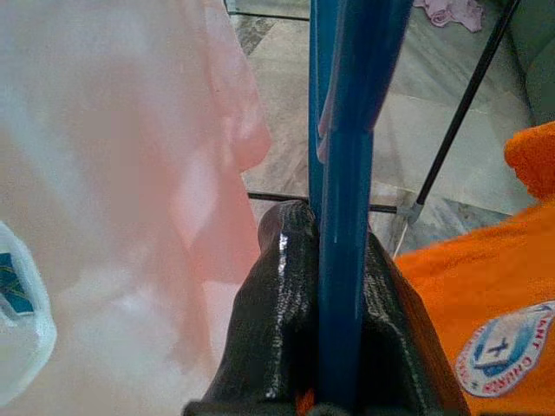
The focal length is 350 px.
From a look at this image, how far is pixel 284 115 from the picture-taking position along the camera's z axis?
0.970 m

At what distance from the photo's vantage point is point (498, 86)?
1.038 metres

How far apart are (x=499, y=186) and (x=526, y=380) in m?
0.829

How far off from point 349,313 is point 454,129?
64.9 centimetres

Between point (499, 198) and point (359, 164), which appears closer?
point (359, 164)

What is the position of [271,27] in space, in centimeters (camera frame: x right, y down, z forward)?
(-1.1, -54.0, 108.7)

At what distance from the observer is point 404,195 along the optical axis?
88.9cm

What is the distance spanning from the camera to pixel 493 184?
917 mm

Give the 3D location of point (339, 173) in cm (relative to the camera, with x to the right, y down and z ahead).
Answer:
(1.0, -0.5, 5.4)

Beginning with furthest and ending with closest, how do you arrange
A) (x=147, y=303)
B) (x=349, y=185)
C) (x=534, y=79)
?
(x=534, y=79)
(x=147, y=303)
(x=349, y=185)

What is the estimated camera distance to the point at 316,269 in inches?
2.60

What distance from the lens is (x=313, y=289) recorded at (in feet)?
0.203

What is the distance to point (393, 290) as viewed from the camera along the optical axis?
0.202 feet

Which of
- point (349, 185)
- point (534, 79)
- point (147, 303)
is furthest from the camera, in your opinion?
point (534, 79)

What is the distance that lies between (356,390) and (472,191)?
981 millimetres

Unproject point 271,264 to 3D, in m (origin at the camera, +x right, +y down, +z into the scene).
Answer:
(-0.001, 0.011, 0.066)

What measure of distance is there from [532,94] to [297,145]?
1.965 feet

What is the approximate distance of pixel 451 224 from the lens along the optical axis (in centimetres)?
87.2

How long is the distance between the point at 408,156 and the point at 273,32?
55.1 cm

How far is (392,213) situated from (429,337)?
85.9cm

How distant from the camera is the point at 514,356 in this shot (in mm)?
233

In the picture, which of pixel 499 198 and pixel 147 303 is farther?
pixel 499 198
